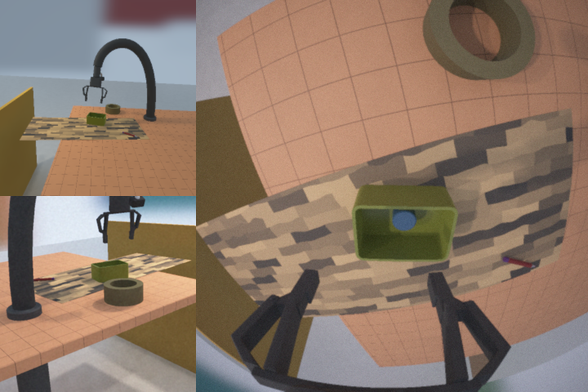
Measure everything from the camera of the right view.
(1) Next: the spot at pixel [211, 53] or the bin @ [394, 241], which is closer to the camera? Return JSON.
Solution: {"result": "bin @ [394, 241]"}
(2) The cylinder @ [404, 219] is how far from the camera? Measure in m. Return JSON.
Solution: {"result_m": 0.268}
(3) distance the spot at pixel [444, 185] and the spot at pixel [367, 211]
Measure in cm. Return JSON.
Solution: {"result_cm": 10.7}
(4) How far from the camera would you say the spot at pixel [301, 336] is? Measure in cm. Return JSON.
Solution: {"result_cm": 70.3}
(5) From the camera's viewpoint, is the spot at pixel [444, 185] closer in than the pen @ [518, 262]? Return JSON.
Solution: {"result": true}
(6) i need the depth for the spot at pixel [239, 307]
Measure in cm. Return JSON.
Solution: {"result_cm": 45.9}
